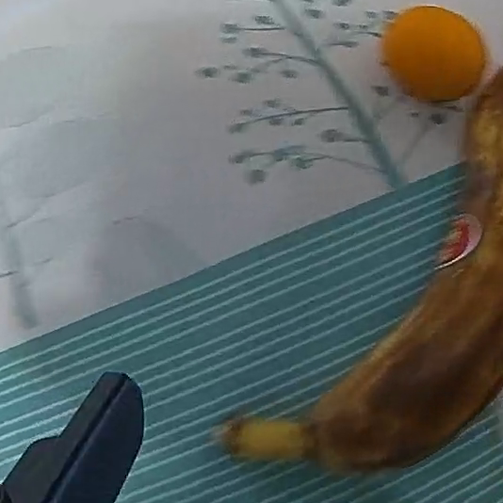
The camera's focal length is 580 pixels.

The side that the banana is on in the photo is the right.
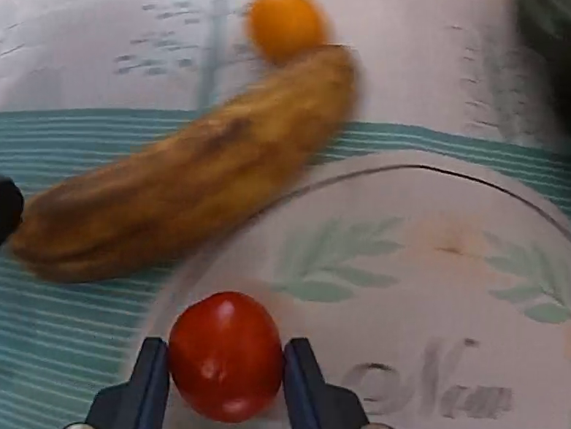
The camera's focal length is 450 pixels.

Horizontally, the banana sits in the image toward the left.
